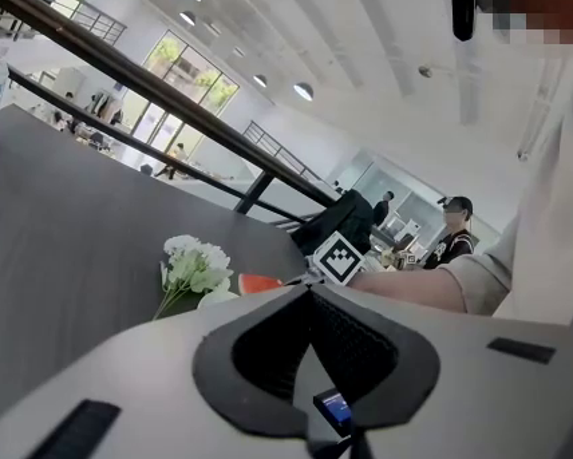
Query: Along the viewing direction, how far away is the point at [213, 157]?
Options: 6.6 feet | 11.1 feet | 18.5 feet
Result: 18.5 feet
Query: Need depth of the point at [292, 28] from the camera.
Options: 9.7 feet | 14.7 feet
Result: 9.7 feet
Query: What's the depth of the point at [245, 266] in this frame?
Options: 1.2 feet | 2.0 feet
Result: 2.0 feet
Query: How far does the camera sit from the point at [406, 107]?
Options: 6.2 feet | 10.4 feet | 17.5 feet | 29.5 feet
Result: 10.4 feet
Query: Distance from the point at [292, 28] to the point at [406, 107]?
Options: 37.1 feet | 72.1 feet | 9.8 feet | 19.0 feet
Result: 9.8 feet
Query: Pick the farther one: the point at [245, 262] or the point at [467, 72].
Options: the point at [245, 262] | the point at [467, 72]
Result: the point at [467, 72]
